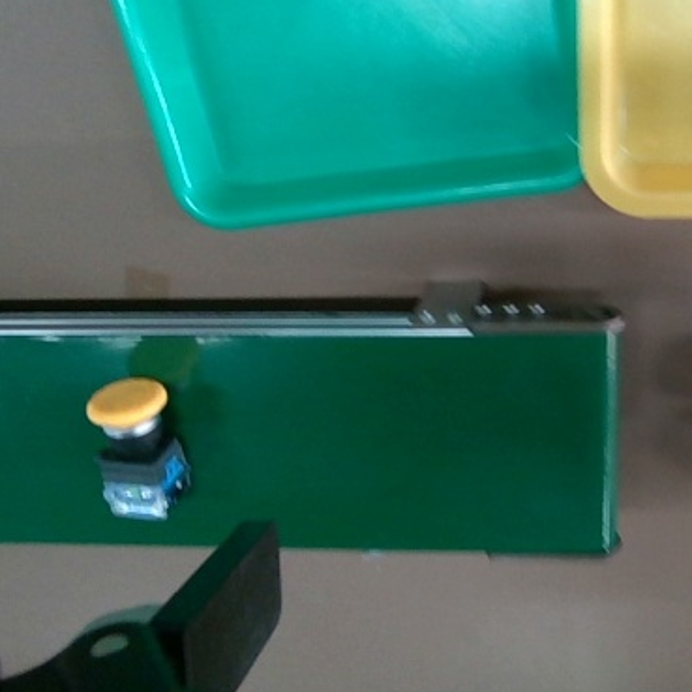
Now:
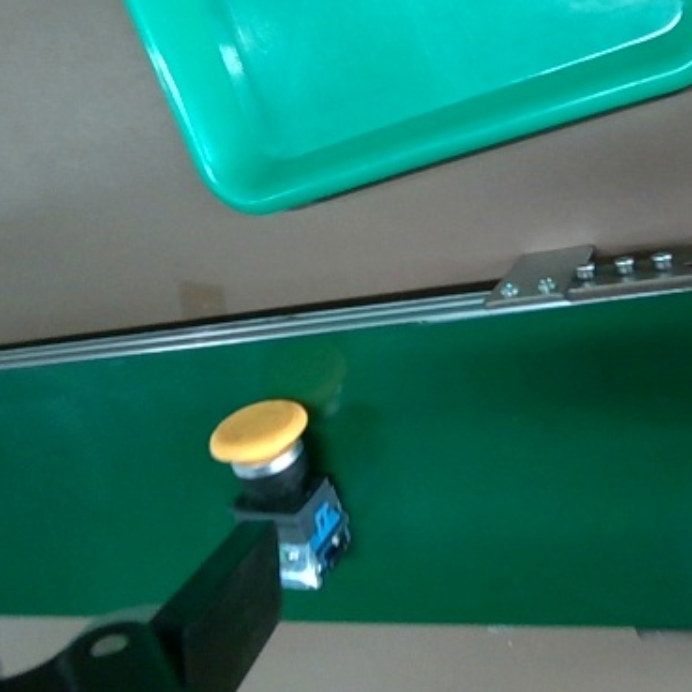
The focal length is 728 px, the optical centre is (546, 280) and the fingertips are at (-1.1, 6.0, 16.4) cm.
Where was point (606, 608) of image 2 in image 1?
[459, 539]
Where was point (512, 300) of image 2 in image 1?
[430, 327]
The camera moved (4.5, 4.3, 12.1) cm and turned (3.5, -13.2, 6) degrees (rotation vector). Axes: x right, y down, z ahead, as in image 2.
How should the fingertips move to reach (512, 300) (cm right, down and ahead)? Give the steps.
Same point in image 1: (430, 327)
Lens distortion: small
Corrected for the turn = (430, 327) rotated by (-3.5, 13.2, -6) degrees = (606, 374)
Disparity in x = 606 − 512 = 94 px
Pixels from centre = 606 − 546 = 60 px
Depth = (focal length × move right − pixels from centre × move ahead) ÷ disparity = (728 × 4.5 − 60 × 12.1) ÷ 94 = (3276 − 726) ÷ 94 = 2550 ÷ 94 = 27.1 cm
Right of the camera = (x − centre x) × depth ÷ focal length = (512 − 546) × 27.1 ÷ 728 = -1.3 cm
Down from the camera = (y − centre y) × depth ÷ focal length = (300 − 280) × 27.1 ÷ 728 = 0.7 cm
Offset = (right, down, depth) − fingertips = (-1.3, 0.7, 27.1) − (-1.1, 6.0, 16.4) = (-0.2, -5.3, 10.7) cm
Between the fingers? no
